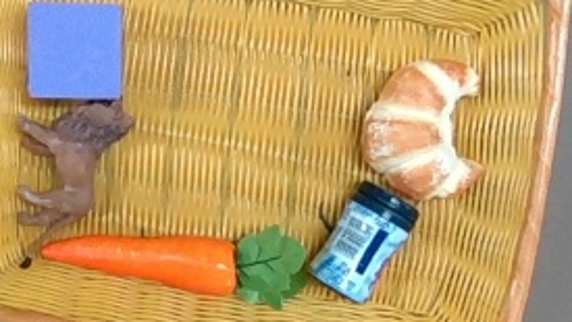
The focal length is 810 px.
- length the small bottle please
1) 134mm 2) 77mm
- 2
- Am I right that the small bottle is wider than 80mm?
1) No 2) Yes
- 1
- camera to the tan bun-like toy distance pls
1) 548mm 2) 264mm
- 1
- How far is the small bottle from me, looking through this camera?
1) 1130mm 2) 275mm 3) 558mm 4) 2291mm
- 3
